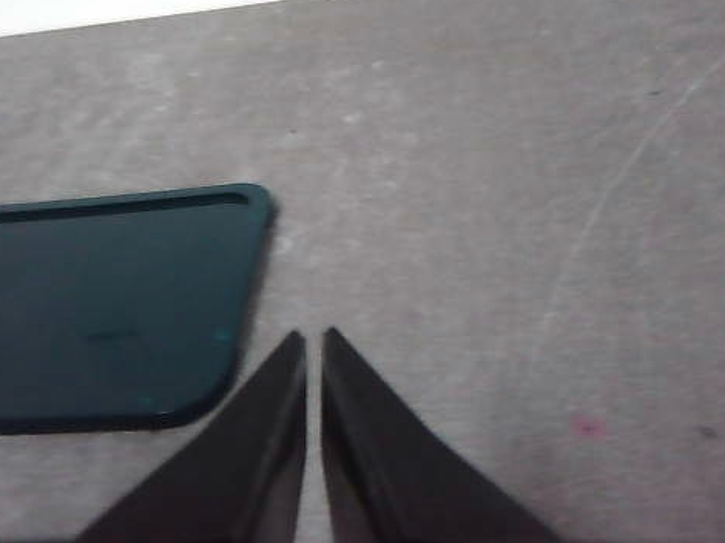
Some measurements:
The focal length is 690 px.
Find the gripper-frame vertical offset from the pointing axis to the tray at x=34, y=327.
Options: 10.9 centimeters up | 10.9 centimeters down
10.9 centimeters down
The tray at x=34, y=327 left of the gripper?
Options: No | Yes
Yes
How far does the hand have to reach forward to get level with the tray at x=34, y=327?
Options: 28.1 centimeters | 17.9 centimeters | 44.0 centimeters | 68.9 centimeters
17.9 centimeters
